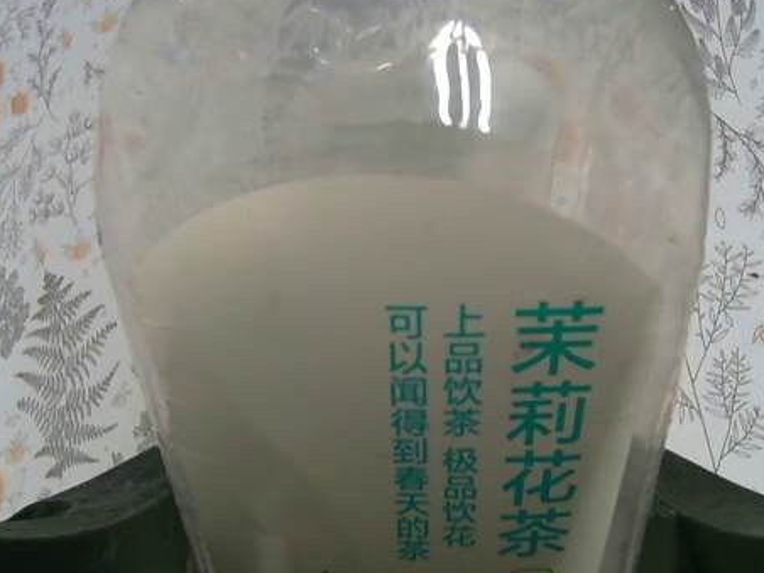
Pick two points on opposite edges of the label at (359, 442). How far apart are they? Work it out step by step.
True span ≈ 4.8 cm
Endpoints: (164, 442), (629, 442)
Span in pixels = 629 − 164 = 465 px
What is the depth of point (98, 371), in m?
0.470
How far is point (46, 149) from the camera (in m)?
0.539
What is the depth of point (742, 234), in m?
0.335
